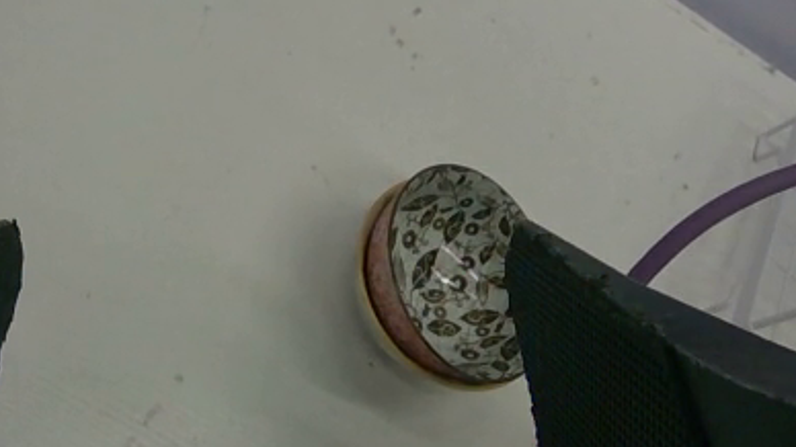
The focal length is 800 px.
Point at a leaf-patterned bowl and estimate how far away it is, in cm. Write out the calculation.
Location: (438, 234)
Opposite edges: (441, 165), (441, 380)
Size in pixels = 380 - 165 = 215 px
Physical size ≈ 11.4 cm
Distance = focal length · physical size / size in pixels = 800 · 11.4 / 215 = 42.4 cm
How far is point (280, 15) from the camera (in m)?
0.539
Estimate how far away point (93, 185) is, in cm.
43.1
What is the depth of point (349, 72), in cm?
54.0
